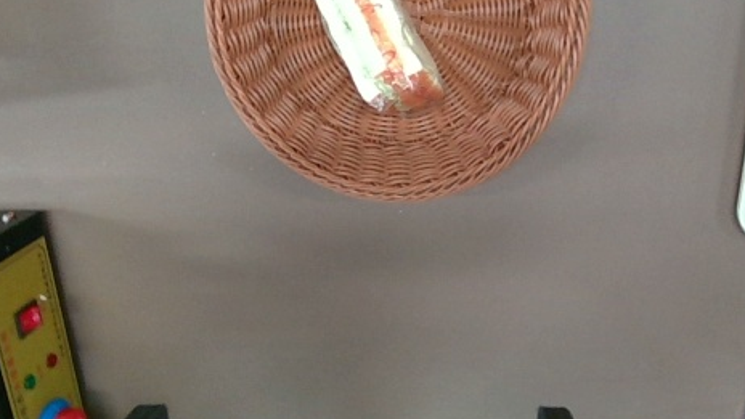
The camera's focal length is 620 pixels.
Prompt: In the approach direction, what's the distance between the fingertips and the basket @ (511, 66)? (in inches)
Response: about 15.0 inches

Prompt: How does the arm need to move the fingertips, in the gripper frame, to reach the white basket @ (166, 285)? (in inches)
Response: not in this picture

